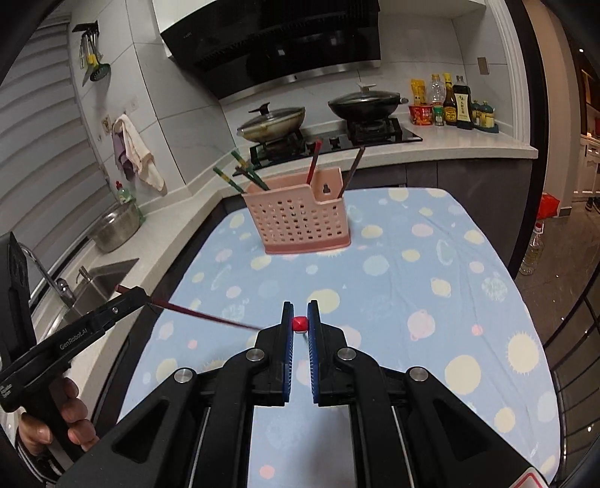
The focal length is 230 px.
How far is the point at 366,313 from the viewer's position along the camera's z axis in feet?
1.058

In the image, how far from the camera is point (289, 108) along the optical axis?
891 mm

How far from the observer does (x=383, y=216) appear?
1.638ft

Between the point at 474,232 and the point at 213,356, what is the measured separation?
0.539 m

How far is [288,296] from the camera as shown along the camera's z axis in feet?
1.276

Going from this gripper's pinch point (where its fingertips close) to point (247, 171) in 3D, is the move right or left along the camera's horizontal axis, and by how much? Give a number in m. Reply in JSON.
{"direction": "left", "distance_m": 0.093}

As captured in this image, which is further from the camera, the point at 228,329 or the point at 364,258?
the point at 364,258

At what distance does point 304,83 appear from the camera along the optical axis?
0.998m

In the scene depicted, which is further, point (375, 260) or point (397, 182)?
point (397, 182)

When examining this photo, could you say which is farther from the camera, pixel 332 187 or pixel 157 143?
pixel 157 143

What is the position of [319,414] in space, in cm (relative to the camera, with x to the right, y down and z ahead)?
(2.1, 19.0, 22.4)

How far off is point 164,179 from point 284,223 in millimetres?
695

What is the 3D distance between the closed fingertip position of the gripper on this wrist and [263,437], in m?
0.209

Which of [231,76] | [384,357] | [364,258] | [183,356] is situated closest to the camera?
[384,357]

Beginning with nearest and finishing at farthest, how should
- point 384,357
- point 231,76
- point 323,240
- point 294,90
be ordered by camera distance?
point 384,357, point 323,240, point 231,76, point 294,90

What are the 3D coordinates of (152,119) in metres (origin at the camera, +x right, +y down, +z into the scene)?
(-0.573, -0.508, 0.645)

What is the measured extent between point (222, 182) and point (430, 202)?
74.7cm

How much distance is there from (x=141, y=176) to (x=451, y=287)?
1.070m

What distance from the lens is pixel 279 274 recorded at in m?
0.440

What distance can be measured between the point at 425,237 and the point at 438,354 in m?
0.247

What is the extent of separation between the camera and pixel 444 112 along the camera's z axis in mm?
825

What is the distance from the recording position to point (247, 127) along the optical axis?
0.853 m

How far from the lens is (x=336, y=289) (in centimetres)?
37.6

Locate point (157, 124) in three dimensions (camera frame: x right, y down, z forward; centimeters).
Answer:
(-54.7, -48.6, 65.8)

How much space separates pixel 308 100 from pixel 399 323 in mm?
1199

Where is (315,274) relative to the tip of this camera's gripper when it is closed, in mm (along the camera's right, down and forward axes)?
(25, 4, 286)

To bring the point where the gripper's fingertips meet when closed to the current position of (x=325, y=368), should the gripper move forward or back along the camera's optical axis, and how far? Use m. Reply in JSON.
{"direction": "back", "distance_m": 0.055}
